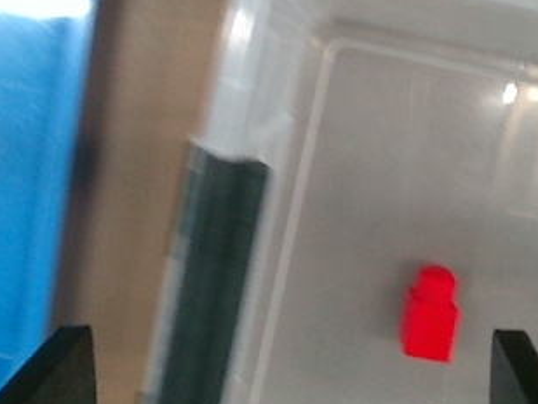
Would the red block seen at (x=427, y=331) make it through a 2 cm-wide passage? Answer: no
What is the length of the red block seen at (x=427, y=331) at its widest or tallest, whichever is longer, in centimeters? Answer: About 6.0 cm.
